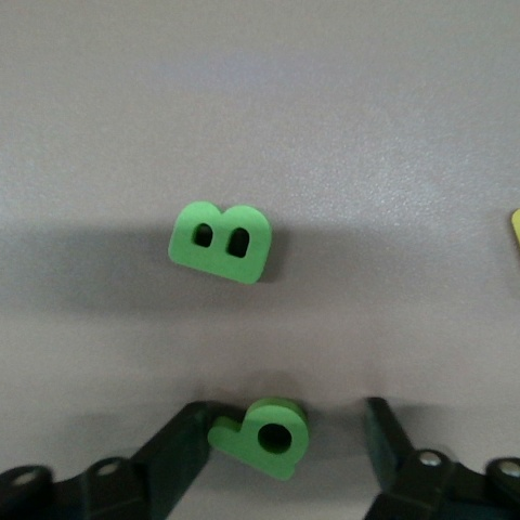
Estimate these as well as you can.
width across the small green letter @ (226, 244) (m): 0.03
